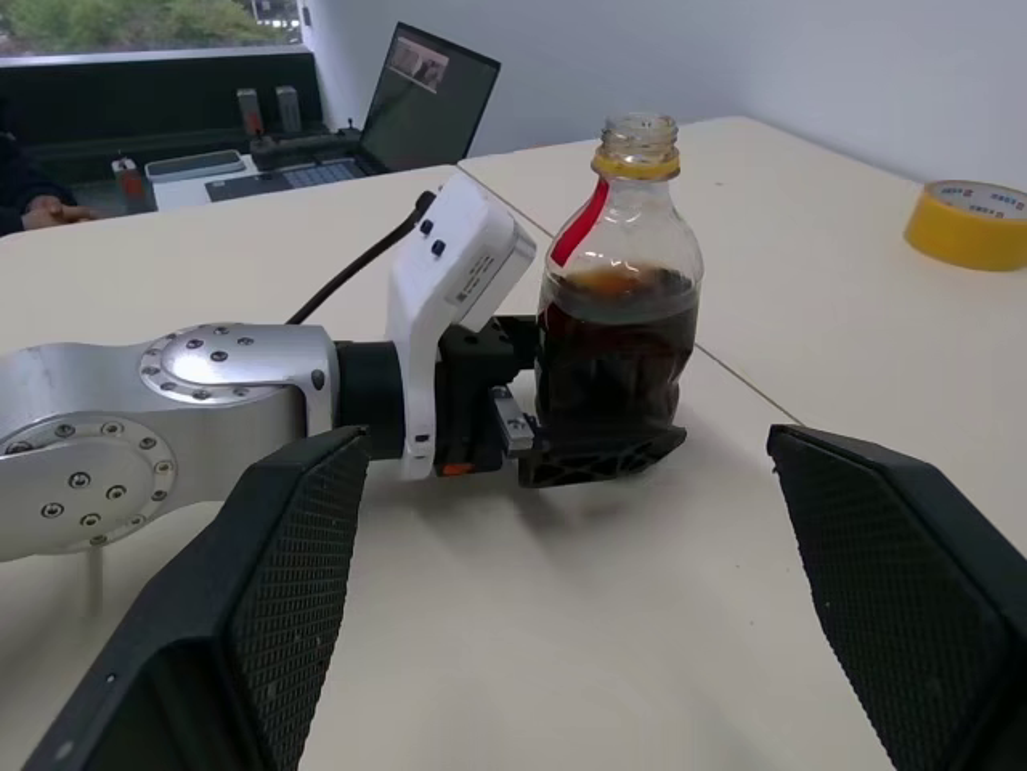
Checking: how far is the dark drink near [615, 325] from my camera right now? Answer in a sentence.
From the lens, the dark drink near [615, 325] is about 23.8 cm away.
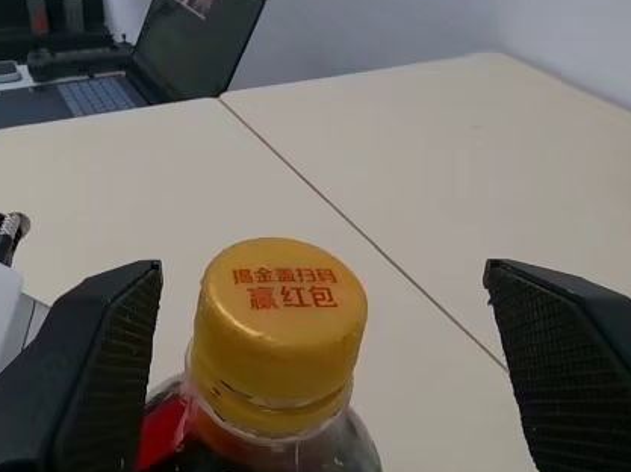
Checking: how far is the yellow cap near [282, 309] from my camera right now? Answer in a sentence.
From the lens, the yellow cap near [282, 309] is about 9.1 cm away.
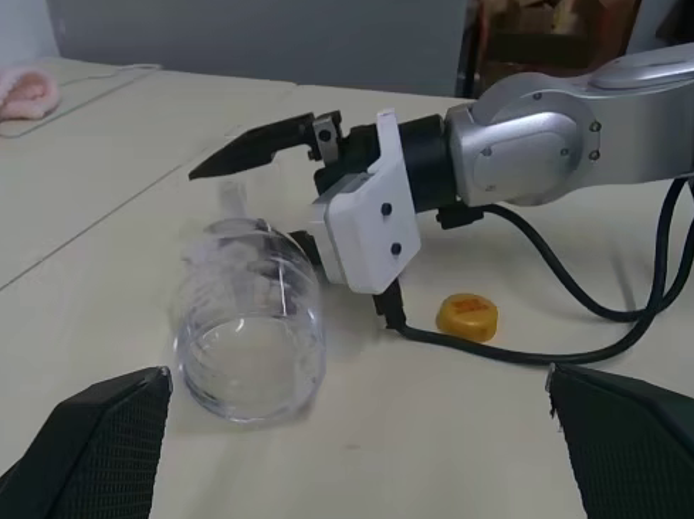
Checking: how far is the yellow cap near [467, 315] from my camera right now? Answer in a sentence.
From the lens, the yellow cap near [467, 315] is about 28.6 cm away.
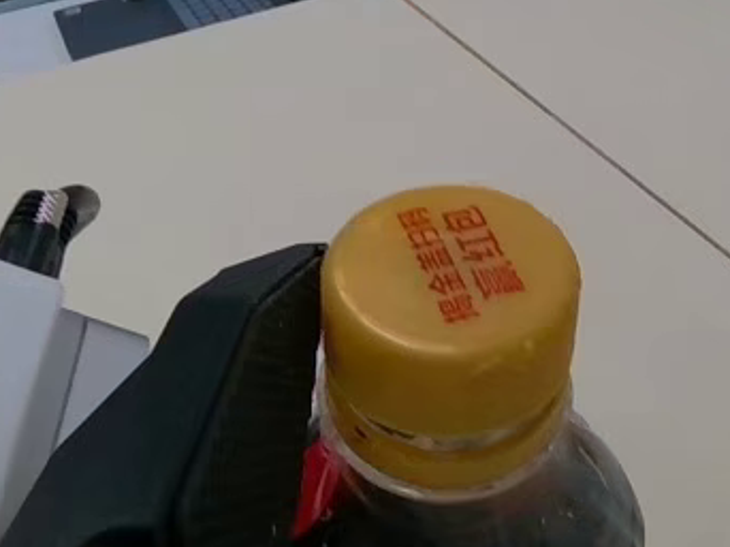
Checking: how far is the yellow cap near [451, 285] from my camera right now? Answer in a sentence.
From the lens, the yellow cap near [451, 285] is about 8.6 cm away.
